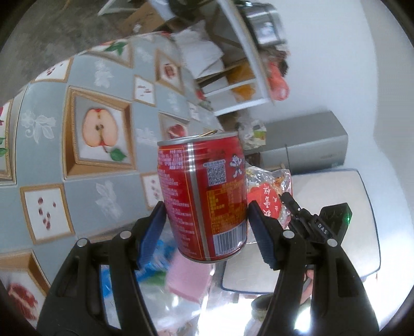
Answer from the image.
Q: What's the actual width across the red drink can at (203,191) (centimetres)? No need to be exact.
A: roughly 6cm
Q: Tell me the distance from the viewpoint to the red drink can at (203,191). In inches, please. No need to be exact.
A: Estimated at 4in.
